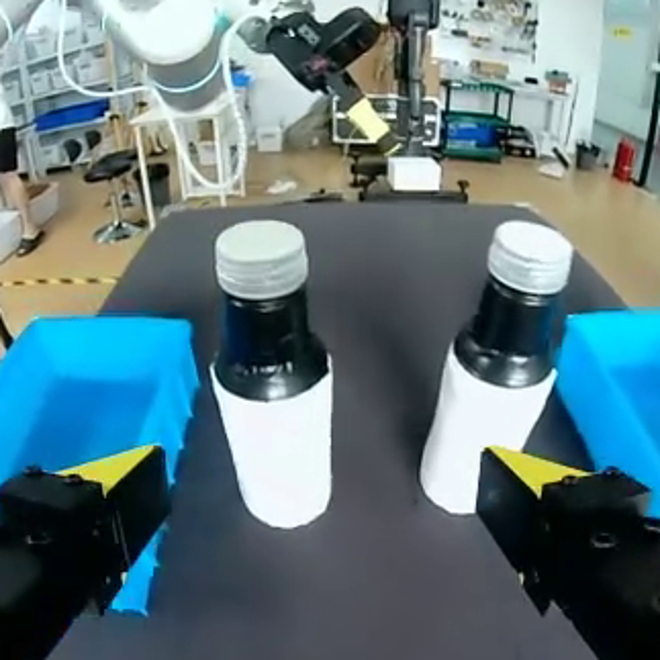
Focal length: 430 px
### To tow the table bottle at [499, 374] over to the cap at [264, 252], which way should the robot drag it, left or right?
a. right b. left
b

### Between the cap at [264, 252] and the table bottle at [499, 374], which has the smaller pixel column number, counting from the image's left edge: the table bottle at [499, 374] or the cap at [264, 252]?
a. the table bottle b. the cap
b

